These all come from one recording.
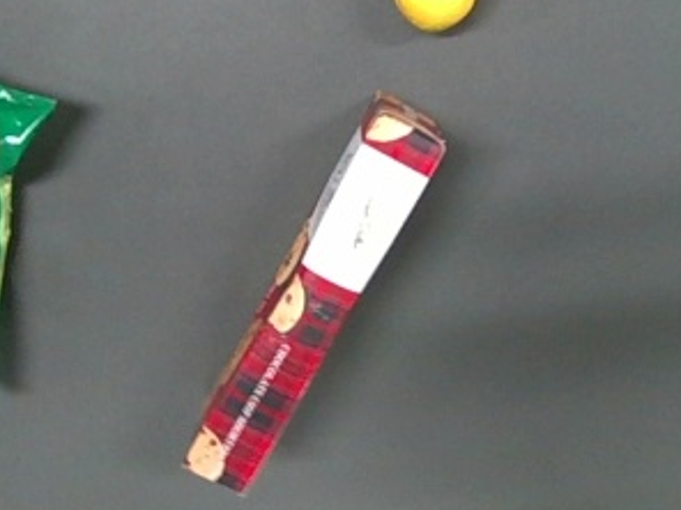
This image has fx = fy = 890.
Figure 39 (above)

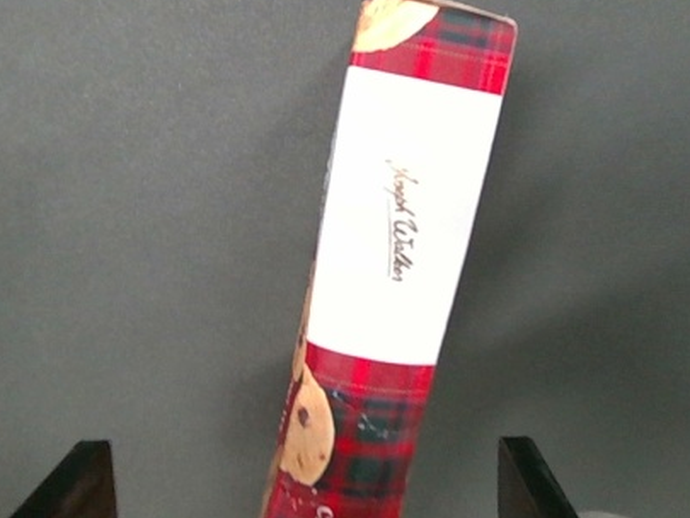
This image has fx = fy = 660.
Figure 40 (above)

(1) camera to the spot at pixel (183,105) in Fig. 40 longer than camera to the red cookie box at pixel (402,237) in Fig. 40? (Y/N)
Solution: Y
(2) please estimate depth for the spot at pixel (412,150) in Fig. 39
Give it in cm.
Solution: 46.9 centimeters
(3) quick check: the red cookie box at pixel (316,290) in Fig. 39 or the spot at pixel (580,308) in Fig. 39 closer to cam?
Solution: the red cookie box at pixel (316,290) in Fig. 39
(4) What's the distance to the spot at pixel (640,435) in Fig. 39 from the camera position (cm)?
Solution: 59.4 centimeters
